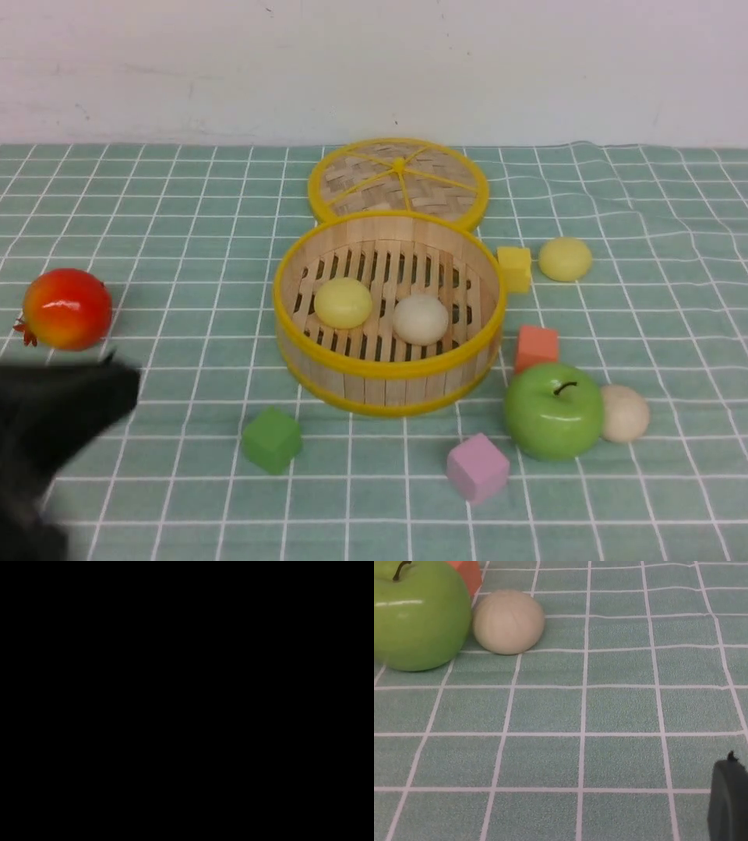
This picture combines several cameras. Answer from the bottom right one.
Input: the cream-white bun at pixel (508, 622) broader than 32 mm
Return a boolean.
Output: true
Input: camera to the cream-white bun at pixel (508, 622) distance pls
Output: Approximately 33.0 cm.
